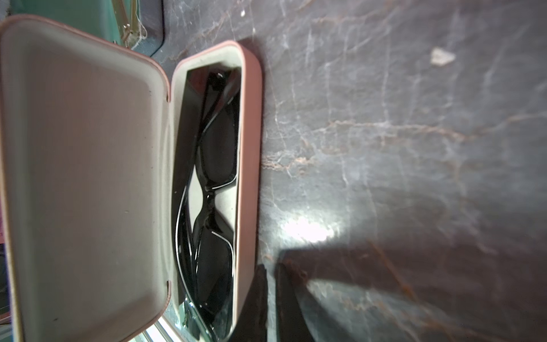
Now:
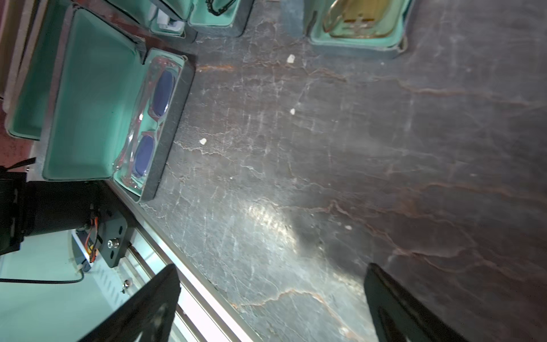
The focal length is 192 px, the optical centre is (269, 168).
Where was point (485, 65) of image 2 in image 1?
[197, 13]
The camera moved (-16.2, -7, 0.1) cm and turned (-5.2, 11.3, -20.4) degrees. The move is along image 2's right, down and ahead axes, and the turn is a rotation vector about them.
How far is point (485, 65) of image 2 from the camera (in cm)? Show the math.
Same point in image 1: (197, 13)
Lens distortion: small, but non-square pixels can throw off triangulation
Depth ~ 11.3 cm
